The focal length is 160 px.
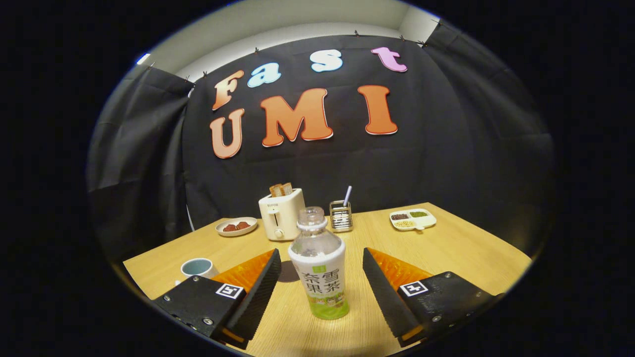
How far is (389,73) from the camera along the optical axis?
62.0cm

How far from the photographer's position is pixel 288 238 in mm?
461

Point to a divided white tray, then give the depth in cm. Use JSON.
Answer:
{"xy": [412, 219], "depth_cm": 43.6}

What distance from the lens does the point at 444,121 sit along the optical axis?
57.6cm

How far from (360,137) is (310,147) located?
0.744 ft

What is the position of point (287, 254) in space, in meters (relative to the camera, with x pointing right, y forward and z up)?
(-0.080, 0.379, -0.229)

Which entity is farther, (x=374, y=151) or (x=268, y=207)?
(x=374, y=151)

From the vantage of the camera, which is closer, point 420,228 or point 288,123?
point 420,228

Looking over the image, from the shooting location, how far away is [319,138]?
0.699 m

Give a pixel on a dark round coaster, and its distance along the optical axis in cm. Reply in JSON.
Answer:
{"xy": [289, 272], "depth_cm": 29.2}

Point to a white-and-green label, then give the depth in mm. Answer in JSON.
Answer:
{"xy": [319, 267], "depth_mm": 130}

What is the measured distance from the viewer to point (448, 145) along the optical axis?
0.582 meters

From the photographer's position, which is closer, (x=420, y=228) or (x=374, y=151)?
(x=420, y=228)

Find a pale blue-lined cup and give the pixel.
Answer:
(197, 267)

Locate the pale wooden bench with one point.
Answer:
(461, 248)

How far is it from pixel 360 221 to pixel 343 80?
2.454 feet

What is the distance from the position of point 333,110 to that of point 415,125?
0.386 metres

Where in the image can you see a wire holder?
(341,215)

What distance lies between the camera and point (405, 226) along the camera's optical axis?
0.407 meters

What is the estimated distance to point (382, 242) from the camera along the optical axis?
375mm

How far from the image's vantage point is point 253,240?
0.483m

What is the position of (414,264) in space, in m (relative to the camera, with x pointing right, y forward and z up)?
(0.200, 0.244, -0.202)

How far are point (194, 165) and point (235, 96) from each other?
1.965 ft
